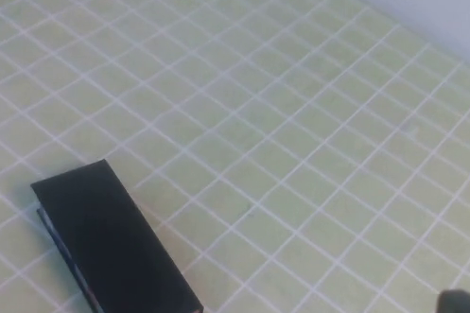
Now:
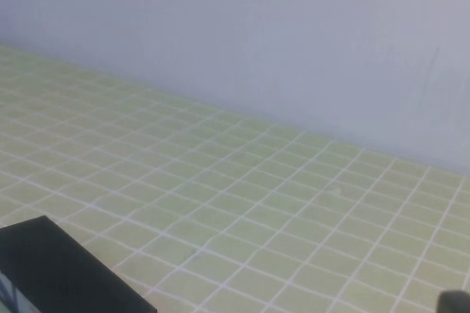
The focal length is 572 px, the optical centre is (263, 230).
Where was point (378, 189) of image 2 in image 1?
[460, 134]
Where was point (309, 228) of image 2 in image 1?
[373, 186]
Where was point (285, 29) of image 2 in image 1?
out of view
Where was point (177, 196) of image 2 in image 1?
[241, 120]
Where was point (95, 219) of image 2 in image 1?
[153, 147]
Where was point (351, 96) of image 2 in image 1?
[461, 5]
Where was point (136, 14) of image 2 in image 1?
out of view
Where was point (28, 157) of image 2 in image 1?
[89, 39]
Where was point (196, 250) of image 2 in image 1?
[251, 204]
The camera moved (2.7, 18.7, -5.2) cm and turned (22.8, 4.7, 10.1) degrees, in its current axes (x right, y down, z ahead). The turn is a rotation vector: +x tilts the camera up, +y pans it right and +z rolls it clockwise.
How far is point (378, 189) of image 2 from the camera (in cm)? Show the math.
Match in image 1: (460, 134)
Lens distortion: small
Without the rotation = (460, 134) rotated by (-22.8, -4.7, -10.1) degrees = (410, 335)
Parallax in y = 335 − 189 = 146 px
Pixels from centre = 335 − 230 = 105 px
Depth = (focal length × move down − pixels from centre × move ahead) ÷ parallax = (572 × 18.7 − 105 × (-5.2)) ÷ 146 = (10696.4 − (-546)) ÷ 146 = 11242.4 ÷ 146 = 77.0 cm
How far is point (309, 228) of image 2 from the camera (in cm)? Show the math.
Match in image 1: (373, 186)
Lens distortion: small
Without the rotation = (373, 186) rotated by (-22.8, -4.7, -10.1) degrees = (339, 403)
Parallax in y = 403 − 228 = 175 px
Pixels from centre = 403 − 230 = 173 px
Depth = (focal length × move down − pixels from centre × move ahead) ÷ parallax = (572 × 18.7 − 173 × (-5.2)) ÷ 175 = (10696.4 − (-899.6)) ÷ 175 = 11596 ÷ 175 = 66.3 cm
